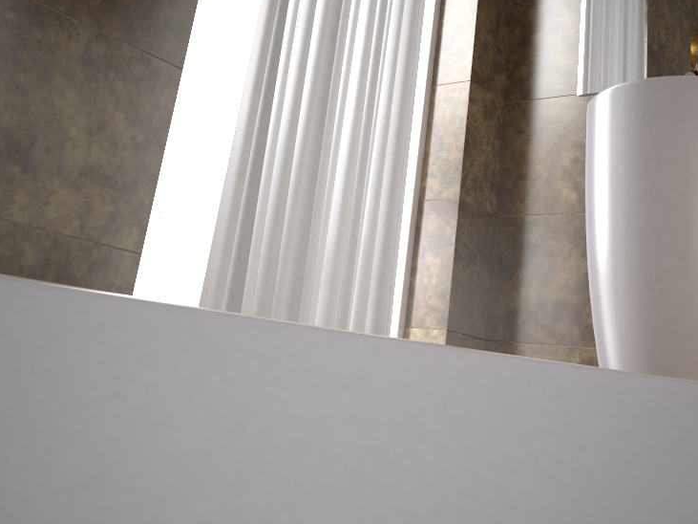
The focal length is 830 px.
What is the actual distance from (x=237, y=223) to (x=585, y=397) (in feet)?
3.87

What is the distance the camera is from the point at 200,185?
9.19 ft

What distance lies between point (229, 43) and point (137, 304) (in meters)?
2.58

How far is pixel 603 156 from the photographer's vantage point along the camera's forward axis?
1831 mm

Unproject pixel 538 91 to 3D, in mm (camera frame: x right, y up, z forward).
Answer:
(576, 512, 2450)

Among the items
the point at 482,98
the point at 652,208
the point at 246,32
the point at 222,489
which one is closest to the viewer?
the point at 222,489

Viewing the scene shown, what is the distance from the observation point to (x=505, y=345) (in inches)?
93.6

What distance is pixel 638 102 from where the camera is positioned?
176 centimetres

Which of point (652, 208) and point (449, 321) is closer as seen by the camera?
point (652, 208)

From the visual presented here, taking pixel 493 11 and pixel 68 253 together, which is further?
pixel 493 11

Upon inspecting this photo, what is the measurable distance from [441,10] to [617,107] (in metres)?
0.87

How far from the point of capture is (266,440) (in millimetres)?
424

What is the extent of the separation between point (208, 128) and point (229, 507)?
2.54 metres

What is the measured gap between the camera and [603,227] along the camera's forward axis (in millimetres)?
1813

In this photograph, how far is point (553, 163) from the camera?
7.79ft

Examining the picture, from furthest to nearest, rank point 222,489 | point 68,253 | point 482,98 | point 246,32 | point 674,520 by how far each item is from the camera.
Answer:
point 246,32 → point 482,98 → point 68,253 → point 674,520 → point 222,489

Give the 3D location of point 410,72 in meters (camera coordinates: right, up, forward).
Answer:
(0.15, 0.48, 2.04)

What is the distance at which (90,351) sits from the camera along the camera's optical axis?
1.36 ft

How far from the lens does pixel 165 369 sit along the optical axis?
43cm

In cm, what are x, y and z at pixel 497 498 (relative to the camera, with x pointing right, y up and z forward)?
(7, -12, 44)

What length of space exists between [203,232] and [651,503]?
2390 millimetres

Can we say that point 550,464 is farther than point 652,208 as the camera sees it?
No

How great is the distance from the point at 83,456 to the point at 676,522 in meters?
0.30
